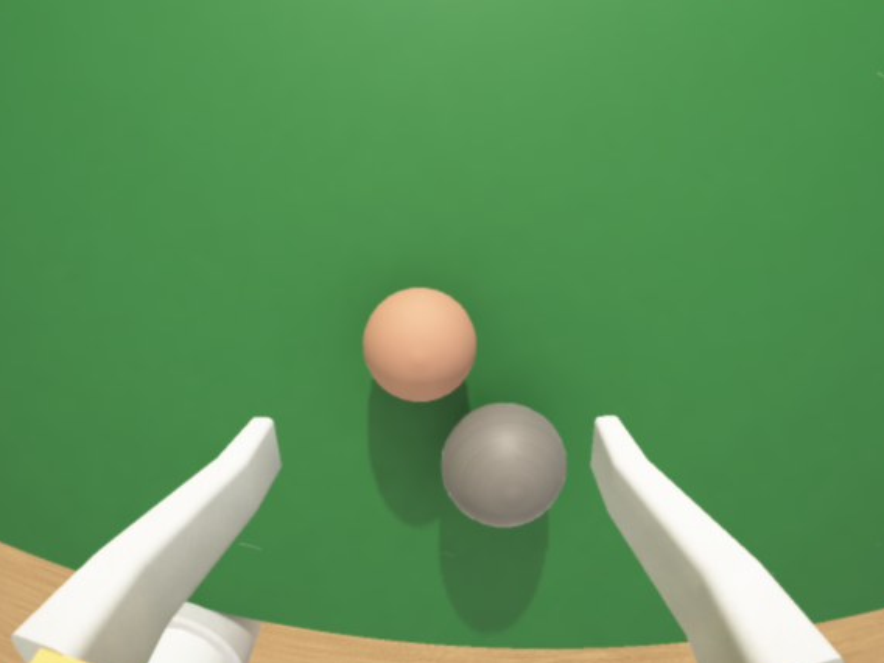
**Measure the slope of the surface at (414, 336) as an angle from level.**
22 degrees

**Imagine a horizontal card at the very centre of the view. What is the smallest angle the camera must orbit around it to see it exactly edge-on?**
77 degrees

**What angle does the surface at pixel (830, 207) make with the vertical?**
90 degrees

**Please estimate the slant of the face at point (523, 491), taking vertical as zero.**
81 degrees

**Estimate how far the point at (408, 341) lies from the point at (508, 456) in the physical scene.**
7 cm

